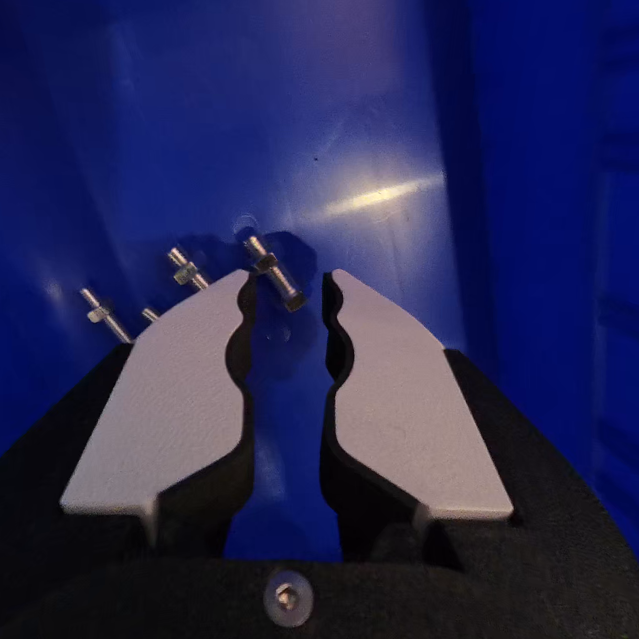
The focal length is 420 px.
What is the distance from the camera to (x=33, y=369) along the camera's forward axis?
154 mm

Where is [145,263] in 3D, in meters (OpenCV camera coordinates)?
(-0.065, -0.022, 0.150)

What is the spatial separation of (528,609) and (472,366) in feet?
0.16

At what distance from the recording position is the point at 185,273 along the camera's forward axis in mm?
140

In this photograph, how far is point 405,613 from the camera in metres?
0.05

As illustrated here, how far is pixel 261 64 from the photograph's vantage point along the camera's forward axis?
0.13 meters

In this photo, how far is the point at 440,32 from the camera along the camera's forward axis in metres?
0.14

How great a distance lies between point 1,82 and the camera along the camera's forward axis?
12.0 cm

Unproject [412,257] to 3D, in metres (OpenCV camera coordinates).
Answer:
(0.036, -0.026, 0.169)

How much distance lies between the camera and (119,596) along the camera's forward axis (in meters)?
0.05

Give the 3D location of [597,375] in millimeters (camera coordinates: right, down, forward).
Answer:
(88, 17, 143)

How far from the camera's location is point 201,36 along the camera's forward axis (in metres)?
0.13

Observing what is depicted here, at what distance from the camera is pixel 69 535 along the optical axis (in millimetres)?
58
